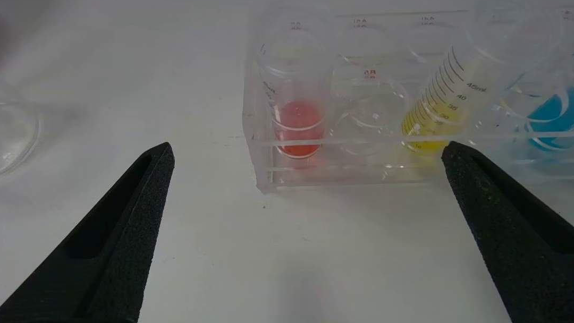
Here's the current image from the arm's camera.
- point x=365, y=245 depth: 8.3 inches
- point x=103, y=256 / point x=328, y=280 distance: 6.0 inches
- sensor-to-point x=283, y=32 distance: 11.1 inches
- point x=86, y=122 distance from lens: 10.1 inches
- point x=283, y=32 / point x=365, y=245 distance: 7.1 inches
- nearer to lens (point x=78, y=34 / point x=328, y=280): Point x=328, y=280
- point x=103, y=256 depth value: 2.8 inches
